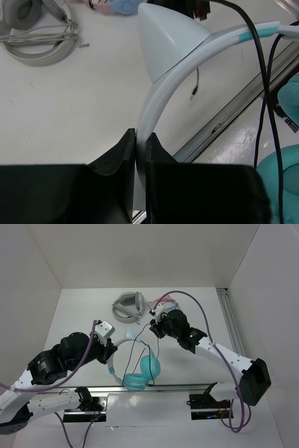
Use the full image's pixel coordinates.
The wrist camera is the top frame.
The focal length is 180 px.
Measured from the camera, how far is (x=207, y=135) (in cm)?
46.6

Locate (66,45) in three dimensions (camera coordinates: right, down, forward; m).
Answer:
(-0.215, -0.178, 0.473)

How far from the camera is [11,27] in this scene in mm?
468

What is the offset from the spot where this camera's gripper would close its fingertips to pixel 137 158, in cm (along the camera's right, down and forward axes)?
(-0.2, 1.2, -3.2)

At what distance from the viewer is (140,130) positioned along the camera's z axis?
4.84 inches

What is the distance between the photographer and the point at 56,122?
1.501 ft

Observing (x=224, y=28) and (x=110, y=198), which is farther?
(x=224, y=28)

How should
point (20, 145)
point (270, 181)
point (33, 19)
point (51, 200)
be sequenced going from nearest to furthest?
1. point (51, 200)
2. point (270, 181)
3. point (20, 145)
4. point (33, 19)

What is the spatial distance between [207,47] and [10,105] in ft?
1.734

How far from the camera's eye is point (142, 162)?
0.121m

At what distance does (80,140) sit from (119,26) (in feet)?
1.113

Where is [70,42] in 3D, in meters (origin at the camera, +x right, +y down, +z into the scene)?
(-0.209, -0.189, 0.483)

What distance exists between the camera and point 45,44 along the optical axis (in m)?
0.499

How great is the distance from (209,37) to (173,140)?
36.9 cm

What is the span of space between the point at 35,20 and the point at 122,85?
31.5cm

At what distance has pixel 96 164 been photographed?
80mm

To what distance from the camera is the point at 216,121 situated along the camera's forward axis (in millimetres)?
476

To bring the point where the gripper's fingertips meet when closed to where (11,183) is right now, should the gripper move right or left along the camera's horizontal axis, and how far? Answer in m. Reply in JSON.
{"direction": "left", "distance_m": 0.018}

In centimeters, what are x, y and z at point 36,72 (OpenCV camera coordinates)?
(-30.3, -11.0, 48.6)

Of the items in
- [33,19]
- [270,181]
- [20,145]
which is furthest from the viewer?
[33,19]

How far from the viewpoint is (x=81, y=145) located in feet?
1.467

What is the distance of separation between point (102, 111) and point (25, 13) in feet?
1.115

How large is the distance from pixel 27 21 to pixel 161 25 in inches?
21.67

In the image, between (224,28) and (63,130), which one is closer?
(63,130)

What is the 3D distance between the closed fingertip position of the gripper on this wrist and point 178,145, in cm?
32.4

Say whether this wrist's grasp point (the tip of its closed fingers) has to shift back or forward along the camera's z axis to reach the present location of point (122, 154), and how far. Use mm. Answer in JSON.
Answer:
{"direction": "back", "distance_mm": 56}

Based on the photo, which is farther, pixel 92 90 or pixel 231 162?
pixel 92 90
